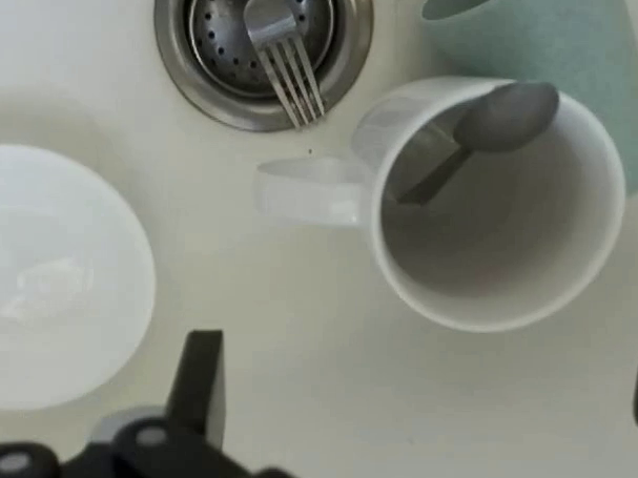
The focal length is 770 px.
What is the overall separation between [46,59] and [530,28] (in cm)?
24.2

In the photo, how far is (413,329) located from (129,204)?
18.4 centimetres

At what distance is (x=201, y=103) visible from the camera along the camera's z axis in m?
0.425

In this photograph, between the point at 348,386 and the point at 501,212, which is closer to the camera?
the point at 501,212

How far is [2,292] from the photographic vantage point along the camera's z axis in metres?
0.407

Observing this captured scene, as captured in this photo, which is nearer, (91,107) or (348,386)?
(91,107)

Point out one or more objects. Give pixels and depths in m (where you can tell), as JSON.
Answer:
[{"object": "fork", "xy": [271, 18], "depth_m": 0.420}, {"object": "sink", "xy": [365, 427], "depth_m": 0.473}, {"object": "teal cup", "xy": [579, 55], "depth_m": 0.332}, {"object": "white mug", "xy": [508, 244], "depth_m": 0.370}, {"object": "silver spoon", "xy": [511, 117]}, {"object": "drain", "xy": [352, 18], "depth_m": 0.426}]

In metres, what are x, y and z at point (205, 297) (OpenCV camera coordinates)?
(-0.066, 0.034, 0.444)

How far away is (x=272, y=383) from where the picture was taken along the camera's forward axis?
1.509 feet

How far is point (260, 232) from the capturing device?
1.455 ft

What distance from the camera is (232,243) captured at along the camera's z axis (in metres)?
0.442

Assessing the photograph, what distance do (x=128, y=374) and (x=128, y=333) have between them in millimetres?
33

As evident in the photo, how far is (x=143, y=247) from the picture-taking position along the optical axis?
1.349 ft

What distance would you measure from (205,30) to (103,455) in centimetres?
34.6

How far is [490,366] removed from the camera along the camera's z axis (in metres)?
0.482

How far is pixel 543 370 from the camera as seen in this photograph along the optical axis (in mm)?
490

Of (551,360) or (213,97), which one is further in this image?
(551,360)

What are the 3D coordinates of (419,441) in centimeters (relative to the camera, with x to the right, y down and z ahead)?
(6.2, 12.7, 47.9)
